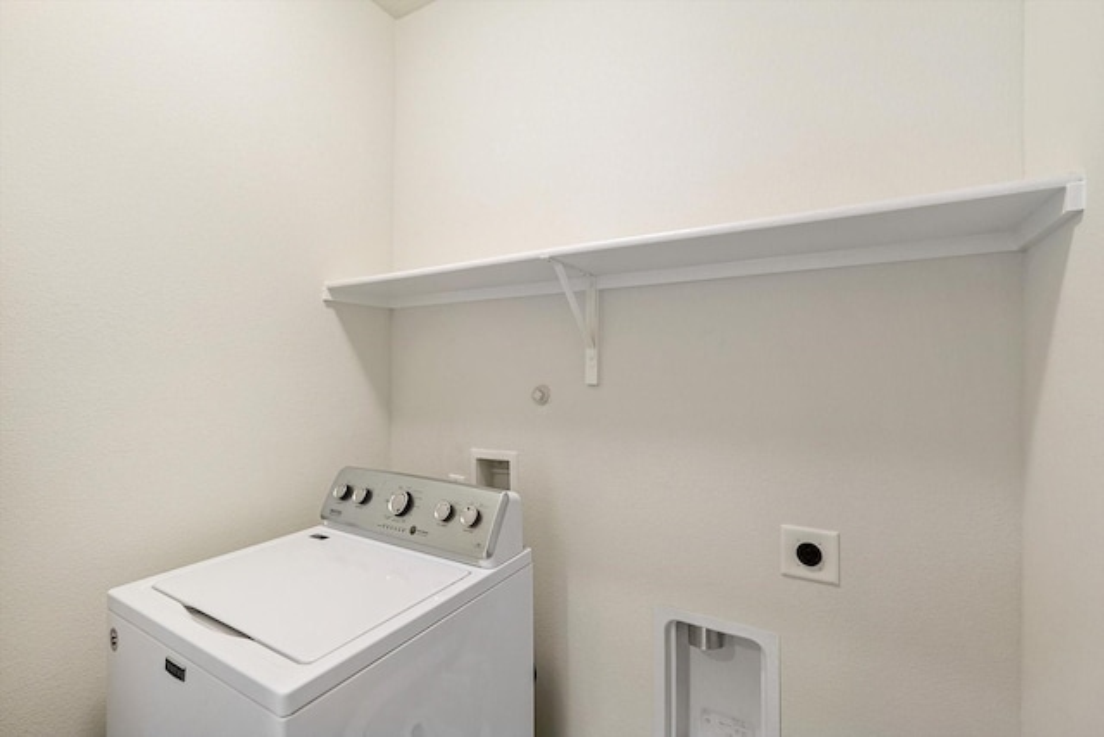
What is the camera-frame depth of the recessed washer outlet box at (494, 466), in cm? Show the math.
Edge pixels: (470, 469), (517, 469)
Real size across the line of sight: about 16.3 cm
Apparent size = 517 - 470 = 47 px
Focal length: about 460 px
Depth = focal length * real size / apparent size = 460 * 16.3 / 47 = 159.5 cm
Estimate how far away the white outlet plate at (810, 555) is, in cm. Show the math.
Edge pixels: (811, 527), (811, 581)
Real size across the line of sight: about 13.0 cm
Apparent size = 581 - 527 = 54 px
Depth = focal length * real size / apparent size = 460 * 13.0 / 54 = 110.7 cm
